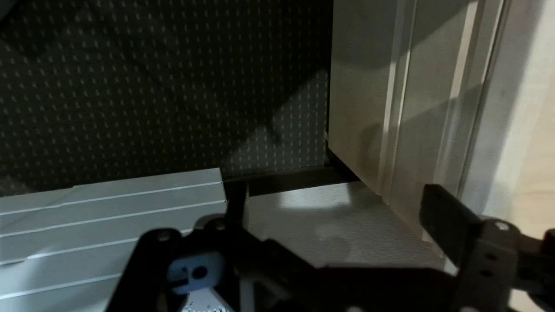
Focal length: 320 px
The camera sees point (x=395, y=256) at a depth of 633mm.
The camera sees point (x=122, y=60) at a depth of 770mm.
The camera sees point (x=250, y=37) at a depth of 812mm.
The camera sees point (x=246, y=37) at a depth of 809mm.
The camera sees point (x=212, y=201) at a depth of 604mm.
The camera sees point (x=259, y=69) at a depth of 849mm.
